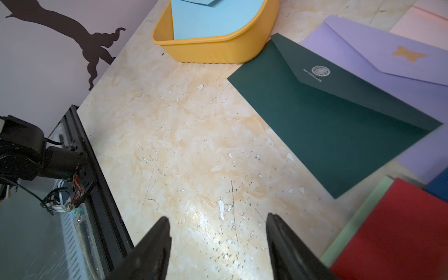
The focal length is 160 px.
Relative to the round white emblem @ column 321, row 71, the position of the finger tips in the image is lower.
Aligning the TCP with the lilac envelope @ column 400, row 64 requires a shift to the right.
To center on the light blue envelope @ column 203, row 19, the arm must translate left.
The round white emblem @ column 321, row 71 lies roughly 21 cm from the fingertips.
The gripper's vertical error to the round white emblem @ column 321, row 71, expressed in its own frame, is 7 cm up.
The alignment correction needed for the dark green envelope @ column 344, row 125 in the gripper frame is 14 cm right and 2 cm up.
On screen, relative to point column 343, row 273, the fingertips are higher.
